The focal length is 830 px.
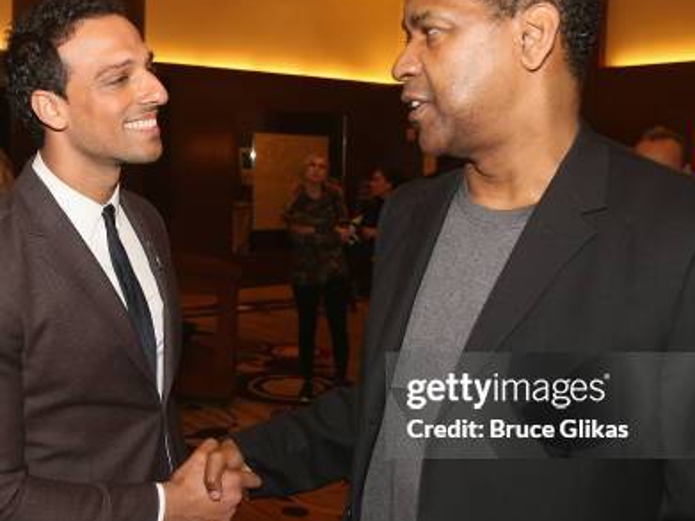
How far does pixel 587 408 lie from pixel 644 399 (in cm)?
8

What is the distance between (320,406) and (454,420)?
21.7 inches

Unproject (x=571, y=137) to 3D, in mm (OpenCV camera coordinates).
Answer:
(387, -212, 1483)

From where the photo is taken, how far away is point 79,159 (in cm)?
187

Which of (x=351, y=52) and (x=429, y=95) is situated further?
(x=351, y=52)

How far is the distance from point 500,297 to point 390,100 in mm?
12244

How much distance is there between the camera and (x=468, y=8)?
144 centimetres

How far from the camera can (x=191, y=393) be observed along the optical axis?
632cm

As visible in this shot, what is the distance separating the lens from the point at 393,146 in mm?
13334

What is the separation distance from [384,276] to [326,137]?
11189mm

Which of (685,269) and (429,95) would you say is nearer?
(685,269)

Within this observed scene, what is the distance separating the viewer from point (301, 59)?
12.6 metres

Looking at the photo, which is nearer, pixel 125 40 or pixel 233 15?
pixel 125 40

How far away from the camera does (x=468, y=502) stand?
52.5 inches

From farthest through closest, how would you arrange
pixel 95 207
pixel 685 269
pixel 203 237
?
pixel 203 237 > pixel 95 207 > pixel 685 269

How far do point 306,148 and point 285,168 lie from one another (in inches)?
20.6

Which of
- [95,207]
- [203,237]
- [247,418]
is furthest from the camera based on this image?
[203,237]

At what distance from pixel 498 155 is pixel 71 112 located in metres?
0.97

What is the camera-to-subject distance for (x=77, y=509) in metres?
1.56

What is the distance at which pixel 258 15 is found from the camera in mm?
12009

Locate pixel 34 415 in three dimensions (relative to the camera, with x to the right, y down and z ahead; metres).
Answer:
(-0.64, 0.32, 1.65)

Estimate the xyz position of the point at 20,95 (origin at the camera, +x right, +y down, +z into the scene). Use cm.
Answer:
(-76, -39, 190)

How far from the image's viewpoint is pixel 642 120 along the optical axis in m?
10.7
